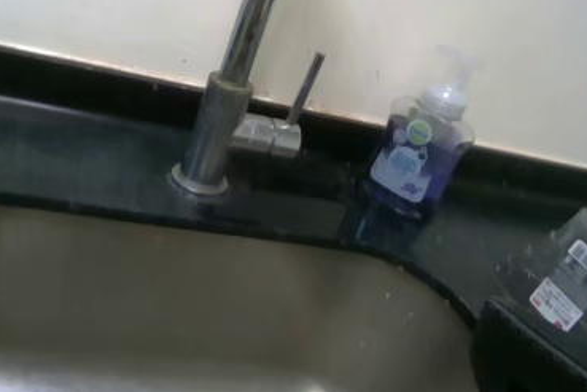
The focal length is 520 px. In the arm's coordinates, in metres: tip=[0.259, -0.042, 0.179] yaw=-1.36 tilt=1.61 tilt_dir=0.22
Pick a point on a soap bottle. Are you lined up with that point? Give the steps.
Soap bottle: pixel (414, 152)
Spot straight below the gripper: below the picture
Offset right in the picture ≈ 0.202 m
Offset up in the picture ≈ 0.347 m
Picture right, in the arm's axes = (cos(yaw), sin(yaw)) = (cos(-1.36), sin(-1.36)) = (0.209, -0.978)
Picture up, in the arm's axes = (-sin(yaw), cos(yaw)) = (0.978, 0.209)
Move = offset right × picture right + offset up × picture up = 0.202 × (0.209, -0.978) + 0.347 × (0.978, 0.209) = (0.382, -0.125) m
Goal = tip + move = (0.259, -0.042) + (0.382, -0.125) = (0.641, -0.167) m
Length of the move = √(0.382² + (-0.125)²) = 0.402 m
Lined up (within 0.02 m)? 0.402 ≥ 0.02, so no
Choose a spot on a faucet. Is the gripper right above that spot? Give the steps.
Faucet: pixel (247, 32)
Spot straight below the gripper: below the picture
Offset right in the picture ≈ 0.020 m
Offset up in the picture ≈ 0.296 m
Picture right, in the arm's axes = (cos(yaw), sin(yaw)) = (cos(-1.36), sin(-1.36)) = (0.209, -0.978)
Picture up, in the arm's axes = (-sin(yaw), cos(yaw)) = (0.978, 0.209)
Move = offset right × picture right + offset up × picture up = 0.020 × (0.209, -0.978) + 0.296 × (0.978, 0.209) = (0.294, 0.042) m
Goal = tip + move = (0.259, -0.042) + (0.294, 0.042) = (0.553, 0.000) m
Length of the move = √(0.294² + 0.042²) = 0.297 m
Lined up (within 0.02 m)? 0.297 ≥ 0.02, so no
